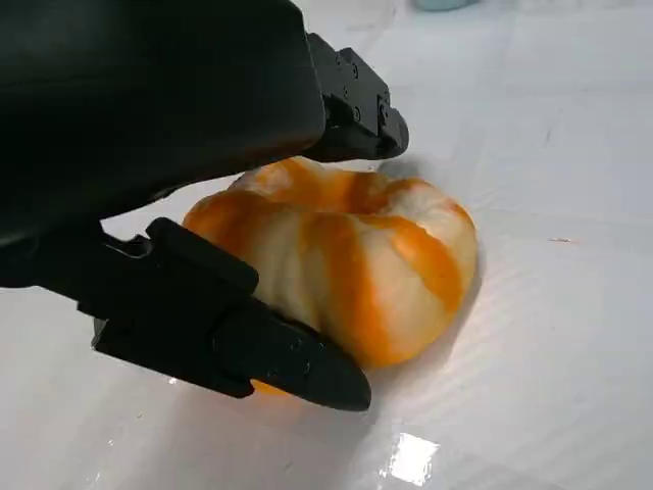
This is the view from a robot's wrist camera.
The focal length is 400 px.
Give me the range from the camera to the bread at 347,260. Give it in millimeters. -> Close to 116 millimeters.
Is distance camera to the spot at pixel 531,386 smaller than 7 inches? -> yes
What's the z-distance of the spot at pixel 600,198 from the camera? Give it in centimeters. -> Looks like 15.4 centimeters.
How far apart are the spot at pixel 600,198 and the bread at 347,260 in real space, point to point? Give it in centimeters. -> Straight line: 10.9 centimeters.
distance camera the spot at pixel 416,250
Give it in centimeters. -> Roughly 12.1 centimeters.
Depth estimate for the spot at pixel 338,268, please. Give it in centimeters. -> The depth is 11.7 centimeters.
